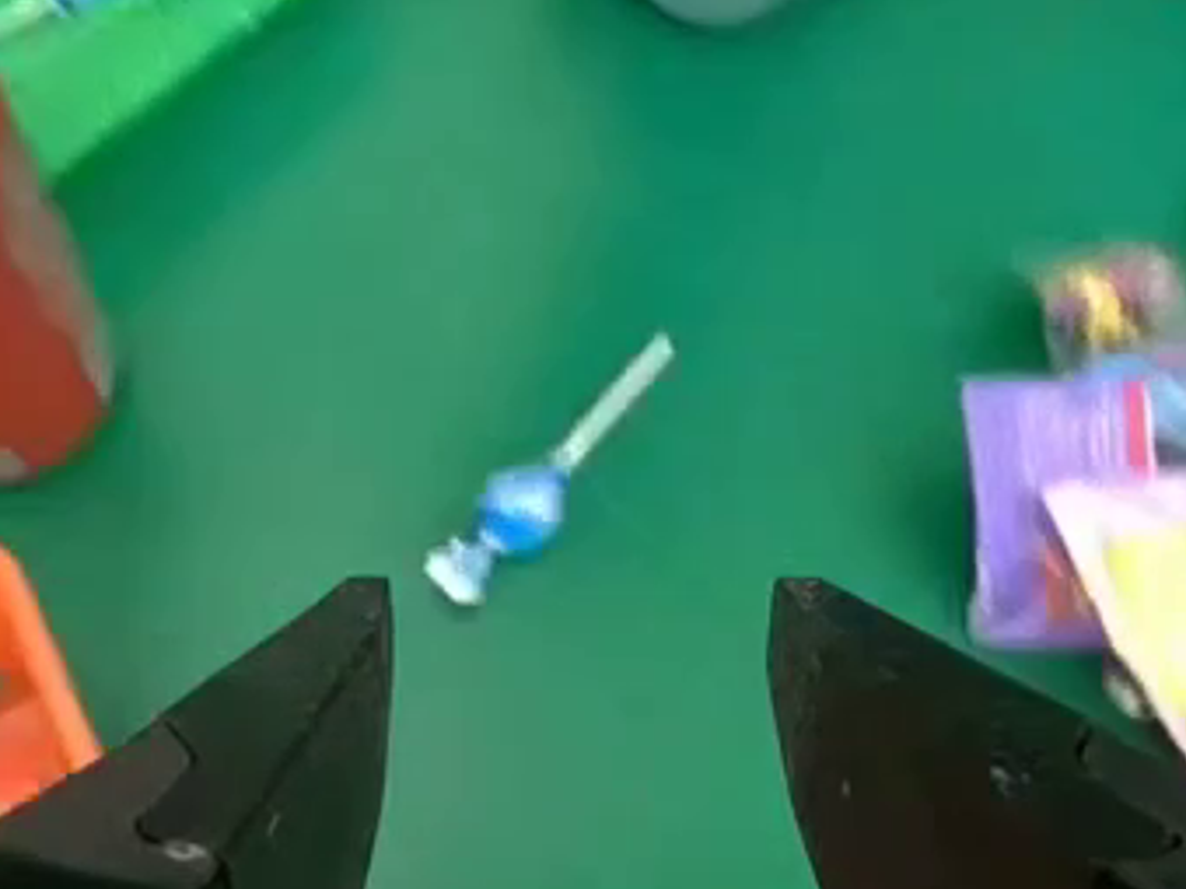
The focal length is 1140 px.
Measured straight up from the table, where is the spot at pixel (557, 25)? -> about 0 mm
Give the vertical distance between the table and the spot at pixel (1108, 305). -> about 24 mm
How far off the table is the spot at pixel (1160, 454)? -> about 28 mm
